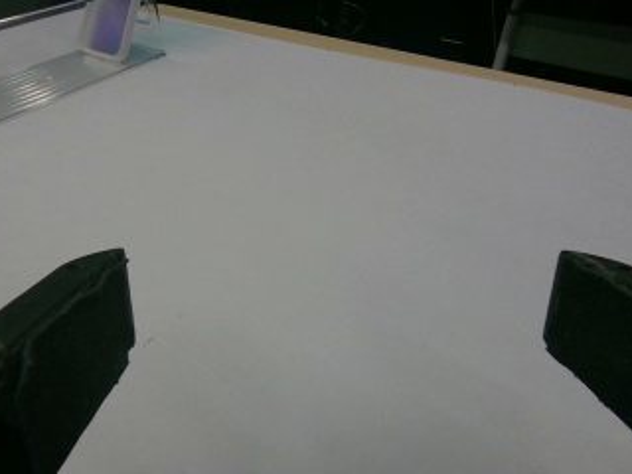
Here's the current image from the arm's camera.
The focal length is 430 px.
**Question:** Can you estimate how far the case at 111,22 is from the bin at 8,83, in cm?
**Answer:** 12.0

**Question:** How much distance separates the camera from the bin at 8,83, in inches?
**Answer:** 16.2

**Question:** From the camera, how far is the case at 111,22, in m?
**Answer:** 0.441

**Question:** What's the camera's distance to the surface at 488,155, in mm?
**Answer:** 318

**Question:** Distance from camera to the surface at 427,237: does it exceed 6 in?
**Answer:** Yes

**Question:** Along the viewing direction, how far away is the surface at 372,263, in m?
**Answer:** 0.236

